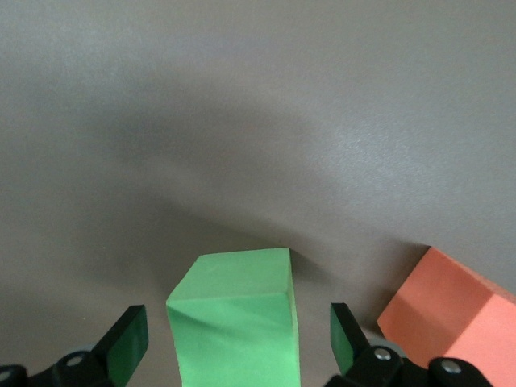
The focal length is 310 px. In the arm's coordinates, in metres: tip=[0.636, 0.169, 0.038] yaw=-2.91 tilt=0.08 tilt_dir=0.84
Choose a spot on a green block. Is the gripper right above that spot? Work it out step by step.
Green block: at (231, 306)
Where the gripper would land: (239, 308)
Error right in the picture ≈ -0.001 m
Error up in the picture ≈ 0.013 m
Picture right, in the arm's axes = (cos(yaw), sin(yaw)) = (cos(-2.91), sin(-2.91)) = (-0.973, -0.230)
Picture up, in the arm's axes = (-sin(yaw), cos(yaw)) = (0.230, -0.973)
Move = error right × picture right + error up × picture up = -0.001 × (-0.973, -0.230) + 0.013 × (0.230, -0.973) = (0.004, -0.012) m
Target = tip + move = (0.636, 0.169) + (0.004, -0.012) = (0.640, 0.157) m
Distance to move = √(0.004² + (-0.012)²) = 0.013 m
Lined up (within 0.02 m)? 0.013 < 0.02, so yes
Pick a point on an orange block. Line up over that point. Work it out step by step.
Orange block: at (448, 312)
Where the gripper would land: (239, 308)
Error right in the picture ≈ 0.106 m
Error up in the picture ≈ 0.001 m
Picture right, in the arm's axes = (cos(yaw), sin(yaw)) = (cos(-2.91), sin(-2.91)) = (-0.973, -0.230)
Picture up, in the arm's axes = (-sin(yaw), cos(yaw)) = (0.230, -0.973)
Move = error right × picture right + error up × picture up = 0.106 × (-0.973, -0.230) + 0.001 × (0.230, -0.973) = (-0.103, -0.025) m
Target = tip + move = (0.636, 0.169) + (-0.103, -0.025) = (0.533, 0.144) m
Distance to move = √((-0.103)² + (-0.025)²) = 0.106 m
Already lined up (within 0.02 m)? 0.106 ≥ 0.02, so no
